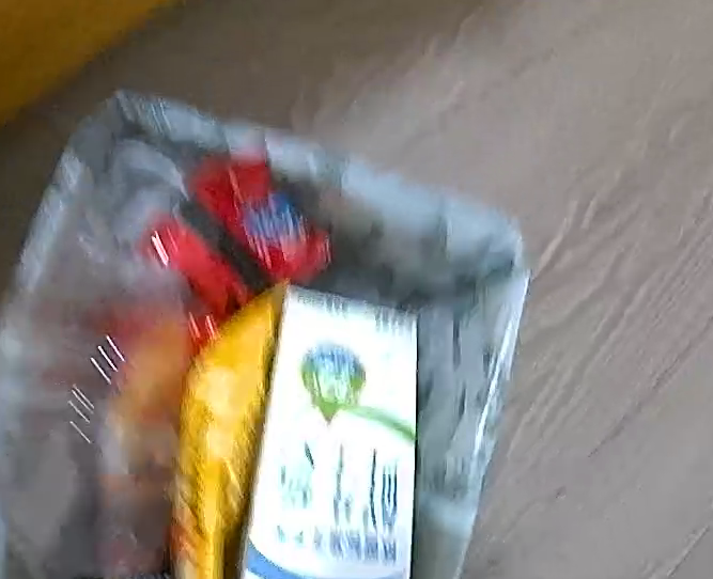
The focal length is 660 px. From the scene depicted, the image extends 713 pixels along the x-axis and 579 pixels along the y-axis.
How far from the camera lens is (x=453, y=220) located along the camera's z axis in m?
0.292

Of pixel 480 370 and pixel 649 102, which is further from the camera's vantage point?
pixel 649 102

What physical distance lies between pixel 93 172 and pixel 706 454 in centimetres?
53.5

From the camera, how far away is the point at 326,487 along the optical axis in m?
0.266

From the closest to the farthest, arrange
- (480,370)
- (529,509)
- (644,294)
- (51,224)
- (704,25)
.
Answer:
(51,224) → (480,370) → (529,509) → (644,294) → (704,25)

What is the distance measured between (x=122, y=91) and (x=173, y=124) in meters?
0.221

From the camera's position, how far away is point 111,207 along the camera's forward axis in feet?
0.907

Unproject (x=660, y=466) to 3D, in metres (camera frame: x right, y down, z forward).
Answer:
(0.263, 0.139, 0.508)

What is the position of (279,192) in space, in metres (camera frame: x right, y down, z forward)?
(-0.037, -0.048, 0.321)

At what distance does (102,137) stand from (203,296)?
0.086m

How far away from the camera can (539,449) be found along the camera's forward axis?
48.3 centimetres

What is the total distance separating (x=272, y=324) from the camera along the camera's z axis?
0.309m

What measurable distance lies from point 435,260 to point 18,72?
0.866ft

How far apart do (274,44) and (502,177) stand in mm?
207

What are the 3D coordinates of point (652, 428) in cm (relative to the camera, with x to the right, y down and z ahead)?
(25.4, 10.7, 51.2)

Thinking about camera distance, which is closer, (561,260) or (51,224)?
(51,224)

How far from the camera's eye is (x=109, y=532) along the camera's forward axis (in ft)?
0.903

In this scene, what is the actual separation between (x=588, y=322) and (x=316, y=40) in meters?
0.311

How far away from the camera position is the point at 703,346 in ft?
1.777

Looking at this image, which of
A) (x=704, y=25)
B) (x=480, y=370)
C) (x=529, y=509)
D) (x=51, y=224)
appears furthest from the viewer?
(x=704, y=25)

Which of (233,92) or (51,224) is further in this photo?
(233,92)

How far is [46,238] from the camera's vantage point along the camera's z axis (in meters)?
0.248

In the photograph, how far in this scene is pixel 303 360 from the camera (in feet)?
0.996
